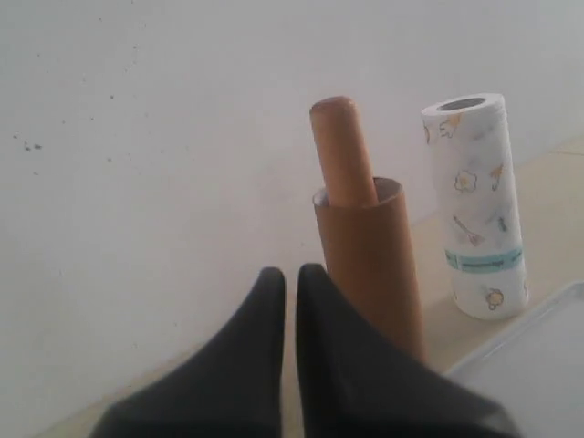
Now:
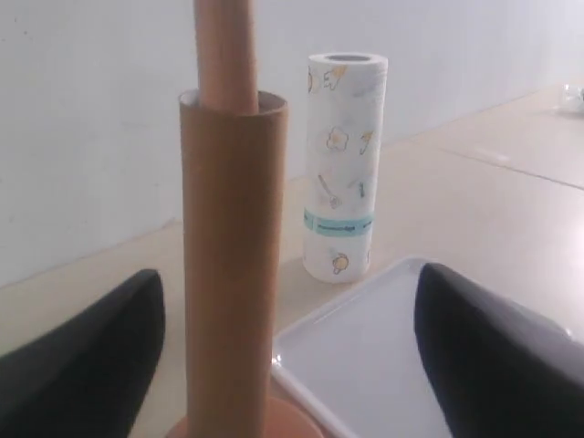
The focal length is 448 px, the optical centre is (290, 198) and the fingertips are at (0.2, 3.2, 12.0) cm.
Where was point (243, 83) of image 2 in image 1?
[361, 182]
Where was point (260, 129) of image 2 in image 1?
[381, 214]
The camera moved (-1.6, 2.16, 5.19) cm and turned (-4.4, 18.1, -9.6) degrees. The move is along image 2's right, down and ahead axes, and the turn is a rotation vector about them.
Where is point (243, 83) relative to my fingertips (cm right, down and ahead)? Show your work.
Match in image 1: (361, 182)
Lens distortion: small
Without the rotation = (361, 182) rotated by (4.4, -18.1, 9.6) degrees = (224, 147)
Parallax in y = 147 - 83 = 64 px
Pixels from centre = 147 - 198 = -51 px
Depth = (focal length * move down - pixels from centre * move ahead) / parallax = (448 * 2.16 - (-51) * 5.19) / 64 = (967.68 - (-264.69)) / 64 = 1232.37 / 64 = 19.3 cm
Right of the camera = (x - centre x) * depth / focal length = (243 - 290) * 19.3 / 448 = -2.0 cm
Down from the camera = (y - centre y) * depth / focal length = (83 - 198) * 19.3 / 448 = -5.0 cm
From the fingertips = (right, down, depth) - fingertips = (-2.0, -5.0, 19.3) - (0.2, 3.2, 12.0) = (-2.2, -8.2, 7.3) cm
Between the fingers? no
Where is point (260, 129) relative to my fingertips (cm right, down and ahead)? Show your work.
Match in image 1: (381, 214)
Lens distortion: small
Without the rotation = (381, 214) rotated by (4.4, -18.1, 9.6) degrees = (238, 182)
Parallax in y = 182 - 129 = 53 px
Pixels from centre = 182 - 198 = -16 px
Depth = (focal length * move down - pixels from centre * move ahead) / parallax = (448 * 2.16 - (-16) * 5.19) / 53 = (967.68 - (-83.04)) / 53 = 1050.72 / 53 = 19.8 cm
Right of the camera = (x - centre x) * depth / focal length = (260 - 290) * 19.8 / 448 = -1.3 cm
Down from the camera = (y - centre y) * depth / focal length = (129 - 198) * 19.8 / 448 = -3.0 cm
From the fingertips = (right, down, depth) - fingertips = (-1.3, -3.0, 19.8) - (0.2, 3.2, 12.0) = (-1.5, -6.2, 7.8) cm
Between the fingers? no
